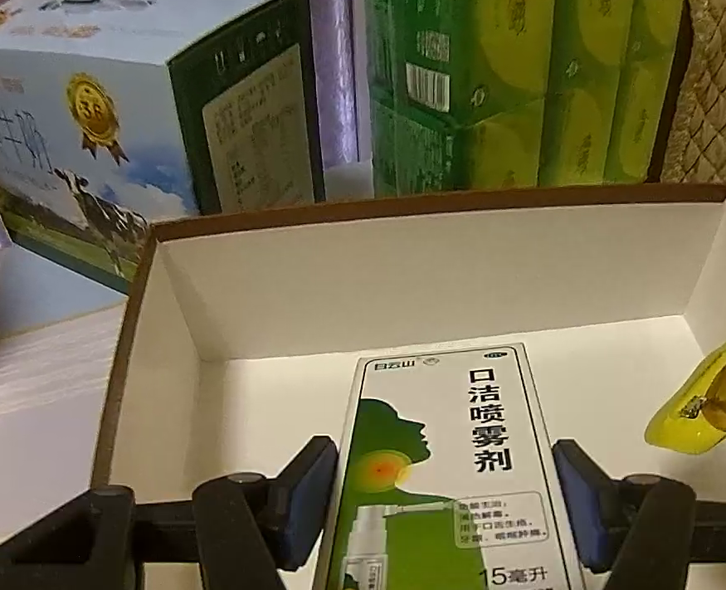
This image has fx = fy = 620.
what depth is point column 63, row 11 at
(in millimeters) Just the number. 353
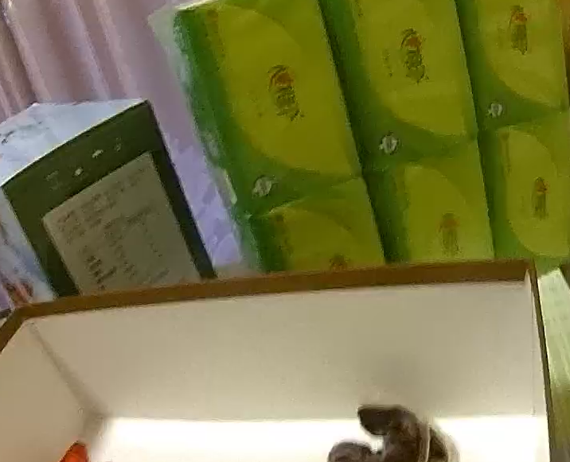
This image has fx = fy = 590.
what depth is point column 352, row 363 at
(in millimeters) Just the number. 336
